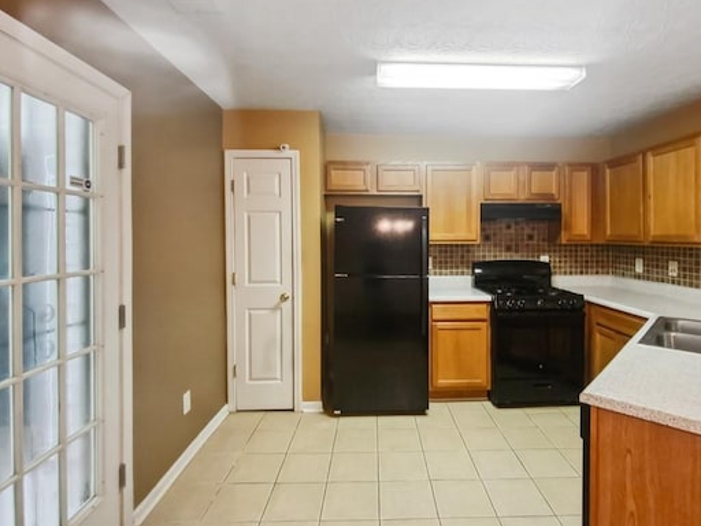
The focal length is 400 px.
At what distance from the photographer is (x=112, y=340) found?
1852 millimetres

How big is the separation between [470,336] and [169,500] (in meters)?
2.33

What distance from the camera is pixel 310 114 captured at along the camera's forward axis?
3153mm

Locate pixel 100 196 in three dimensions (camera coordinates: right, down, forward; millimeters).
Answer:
(-1044, -278, 1790)

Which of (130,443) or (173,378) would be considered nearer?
(130,443)

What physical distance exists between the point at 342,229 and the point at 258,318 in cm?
97

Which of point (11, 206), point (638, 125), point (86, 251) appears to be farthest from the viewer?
point (638, 125)

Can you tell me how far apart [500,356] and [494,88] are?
201cm

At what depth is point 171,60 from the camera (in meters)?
2.36

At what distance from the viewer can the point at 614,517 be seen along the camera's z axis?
1073 mm

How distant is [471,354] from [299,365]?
1.42 metres

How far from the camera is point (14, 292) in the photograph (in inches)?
53.9

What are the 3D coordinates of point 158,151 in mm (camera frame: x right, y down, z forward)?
(-1014, -593, 2243)

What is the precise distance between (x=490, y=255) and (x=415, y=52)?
7.36 ft

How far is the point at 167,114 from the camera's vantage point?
2353 mm

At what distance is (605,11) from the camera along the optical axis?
1.67 meters

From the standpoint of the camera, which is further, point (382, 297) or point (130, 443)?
point (382, 297)

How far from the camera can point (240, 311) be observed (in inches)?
126

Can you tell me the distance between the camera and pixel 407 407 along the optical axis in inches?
121

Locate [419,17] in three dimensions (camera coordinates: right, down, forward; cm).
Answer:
(32, -109, 178)

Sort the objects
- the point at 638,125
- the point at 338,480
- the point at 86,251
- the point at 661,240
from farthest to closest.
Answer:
the point at 638,125, the point at 661,240, the point at 338,480, the point at 86,251

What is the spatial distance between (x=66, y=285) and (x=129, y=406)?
0.67 metres

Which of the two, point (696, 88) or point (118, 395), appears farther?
point (696, 88)
